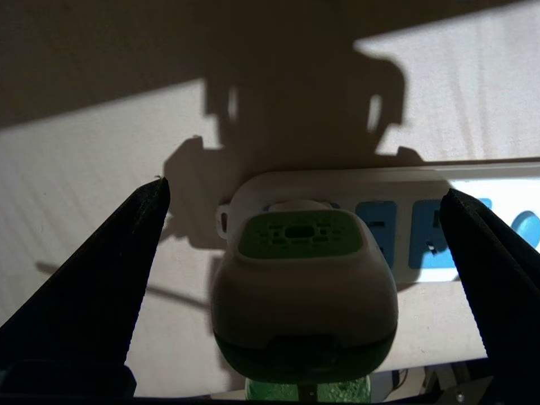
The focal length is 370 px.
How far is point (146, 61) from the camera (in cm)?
17.0
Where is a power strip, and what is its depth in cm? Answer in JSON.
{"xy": [534, 224], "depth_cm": 16.1}
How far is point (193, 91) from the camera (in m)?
0.174
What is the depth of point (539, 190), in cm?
15.9
